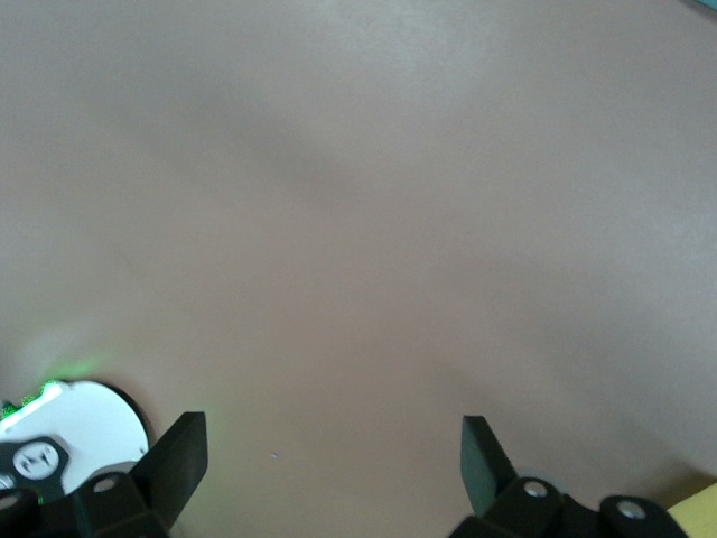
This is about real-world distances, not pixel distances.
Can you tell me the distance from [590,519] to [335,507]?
469 mm

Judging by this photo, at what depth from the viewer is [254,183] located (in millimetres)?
427

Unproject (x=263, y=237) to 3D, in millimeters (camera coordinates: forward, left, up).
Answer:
(440, 99, 37)

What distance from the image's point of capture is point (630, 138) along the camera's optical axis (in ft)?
1.087

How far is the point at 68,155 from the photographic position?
18.90 inches

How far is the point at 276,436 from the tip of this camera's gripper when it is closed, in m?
0.373

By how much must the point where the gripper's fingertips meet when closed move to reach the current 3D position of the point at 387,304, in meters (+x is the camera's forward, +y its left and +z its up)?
(0.258, -0.035, 0.033)

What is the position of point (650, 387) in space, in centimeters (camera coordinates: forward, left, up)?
(37.5, -25.2, -9.9)

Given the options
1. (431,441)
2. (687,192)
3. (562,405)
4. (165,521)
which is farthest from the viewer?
(431,441)

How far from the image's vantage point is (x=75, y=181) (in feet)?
1.596

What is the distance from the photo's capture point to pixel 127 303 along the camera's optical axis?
0.512 metres

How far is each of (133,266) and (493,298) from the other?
1.299 ft

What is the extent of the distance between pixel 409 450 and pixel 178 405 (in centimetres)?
28.7

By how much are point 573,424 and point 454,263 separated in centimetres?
18.8

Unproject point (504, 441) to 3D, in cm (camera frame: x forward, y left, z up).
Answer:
(42.6, -14.1, -16.5)

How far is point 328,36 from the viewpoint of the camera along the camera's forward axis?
37.2 centimetres

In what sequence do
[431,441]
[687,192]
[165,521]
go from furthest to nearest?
[431,441] > [687,192] > [165,521]

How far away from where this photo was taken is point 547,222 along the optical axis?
363mm

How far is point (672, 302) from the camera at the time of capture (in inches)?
13.90

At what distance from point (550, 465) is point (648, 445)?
87 mm

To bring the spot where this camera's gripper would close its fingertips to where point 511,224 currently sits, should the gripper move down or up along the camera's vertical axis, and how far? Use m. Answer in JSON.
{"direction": "up", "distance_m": 0.104}

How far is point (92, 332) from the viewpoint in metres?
0.541

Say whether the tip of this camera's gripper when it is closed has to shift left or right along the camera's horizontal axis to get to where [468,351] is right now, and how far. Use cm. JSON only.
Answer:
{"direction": "right", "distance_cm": 11.2}

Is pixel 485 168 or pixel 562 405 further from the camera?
pixel 562 405

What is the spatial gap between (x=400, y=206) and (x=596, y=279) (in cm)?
17.8

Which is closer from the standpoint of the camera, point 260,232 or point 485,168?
point 485,168
